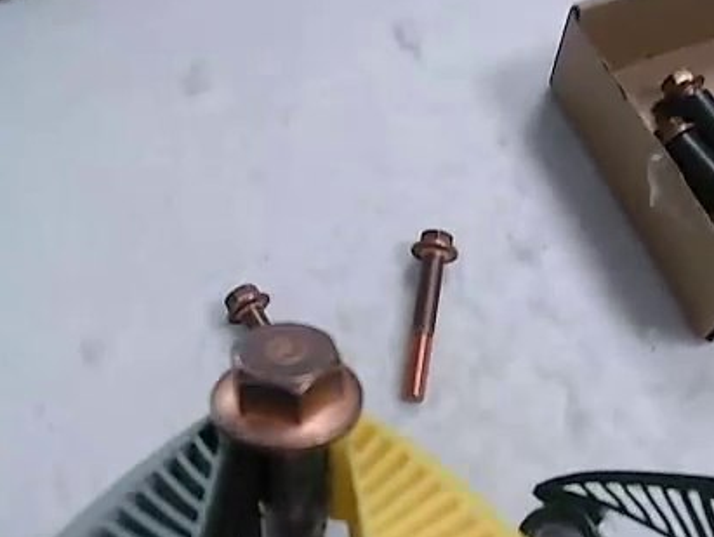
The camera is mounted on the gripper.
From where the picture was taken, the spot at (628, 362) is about three hundred twenty-five millimetres away.
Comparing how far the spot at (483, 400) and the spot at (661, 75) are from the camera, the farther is the spot at (661, 75).
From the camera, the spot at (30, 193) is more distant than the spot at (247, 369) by two hundred fifty-eight millimetres.
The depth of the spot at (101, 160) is three hundred seventy-five millimetres.
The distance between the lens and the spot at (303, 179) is three hundred sixty-nine millimetres.
